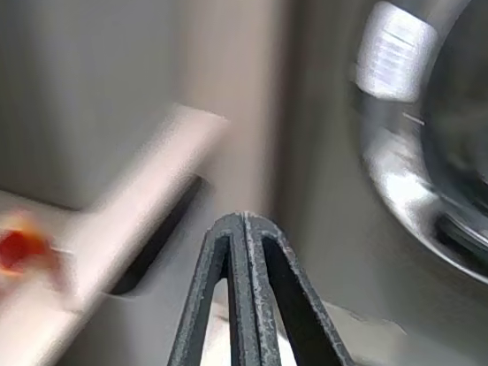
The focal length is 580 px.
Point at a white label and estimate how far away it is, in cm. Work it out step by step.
Location: (399, 37)
Opposite edges: (380, 97), (406, 12)
Size in pixels = √((406 − 380)² + (97 − 12)²) = 89 px
True size ≈ 9.2 cm
Distance from the camera = focal length × true size ÷ size in pixels = 580 × 9.2 ÷ 89 = 60.0 cm
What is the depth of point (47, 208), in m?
0.667
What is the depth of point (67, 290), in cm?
58.0
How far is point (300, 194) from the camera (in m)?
0.832
